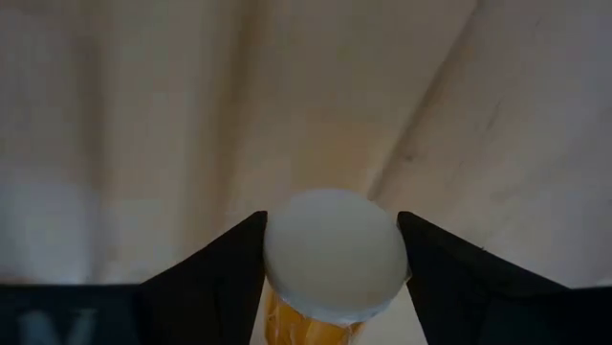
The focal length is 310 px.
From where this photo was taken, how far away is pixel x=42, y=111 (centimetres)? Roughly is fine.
15
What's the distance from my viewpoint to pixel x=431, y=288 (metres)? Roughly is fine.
0.08
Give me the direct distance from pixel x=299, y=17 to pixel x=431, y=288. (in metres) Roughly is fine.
0.10
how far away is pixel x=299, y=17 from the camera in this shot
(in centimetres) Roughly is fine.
12
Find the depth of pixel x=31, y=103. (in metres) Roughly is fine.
0.15
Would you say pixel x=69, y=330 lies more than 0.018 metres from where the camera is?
yes
